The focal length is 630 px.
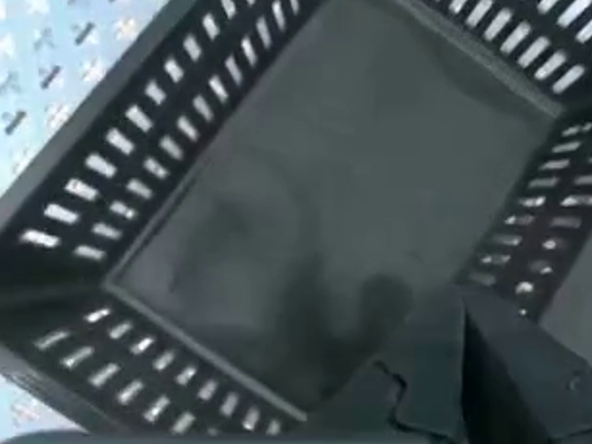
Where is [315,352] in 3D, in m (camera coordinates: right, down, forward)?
(0.006, 0.038, 0.186)

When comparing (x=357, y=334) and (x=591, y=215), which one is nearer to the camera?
(x=591, y=215)

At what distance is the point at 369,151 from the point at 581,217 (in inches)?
2.71

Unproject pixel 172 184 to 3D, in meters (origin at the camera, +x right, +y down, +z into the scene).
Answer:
(-0.034, -0.011, 0.187)

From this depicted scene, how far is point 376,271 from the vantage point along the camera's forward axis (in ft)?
0.621

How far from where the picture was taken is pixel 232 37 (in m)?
0.167

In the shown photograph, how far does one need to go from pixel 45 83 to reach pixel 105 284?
60 millimetres

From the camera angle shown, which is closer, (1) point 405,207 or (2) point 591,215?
(2) point 591,215

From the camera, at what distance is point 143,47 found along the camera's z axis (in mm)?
143

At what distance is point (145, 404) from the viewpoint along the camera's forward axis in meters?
0.150

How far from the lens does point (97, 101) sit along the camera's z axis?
142 mm

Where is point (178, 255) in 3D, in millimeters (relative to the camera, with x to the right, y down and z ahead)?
(-32, 9, 187)

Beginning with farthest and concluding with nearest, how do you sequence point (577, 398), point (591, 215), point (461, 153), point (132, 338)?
1. point (461, 153)
2. point (132, 338)
3. point (591, 215)
4. point (577, 398)

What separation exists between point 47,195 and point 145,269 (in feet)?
0.149

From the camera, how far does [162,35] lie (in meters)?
0.143

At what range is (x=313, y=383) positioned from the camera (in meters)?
0.185

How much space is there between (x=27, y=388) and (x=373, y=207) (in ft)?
0.329

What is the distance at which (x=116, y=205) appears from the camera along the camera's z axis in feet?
0.568

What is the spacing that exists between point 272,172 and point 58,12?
0.076 m

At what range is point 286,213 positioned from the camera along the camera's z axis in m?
0.190

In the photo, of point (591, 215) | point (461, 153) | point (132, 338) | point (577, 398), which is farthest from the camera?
point (461, 153)

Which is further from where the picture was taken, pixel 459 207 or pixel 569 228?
pixel 459 207

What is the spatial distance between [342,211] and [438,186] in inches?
1.23
